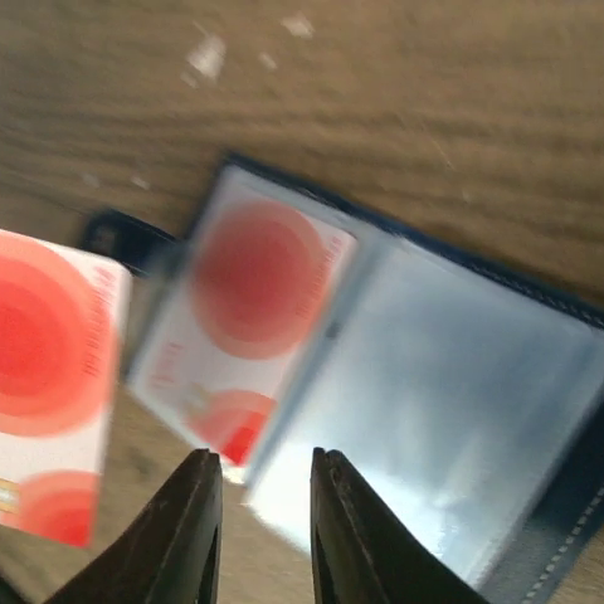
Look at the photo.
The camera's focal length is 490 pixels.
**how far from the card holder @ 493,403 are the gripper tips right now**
0.067 m

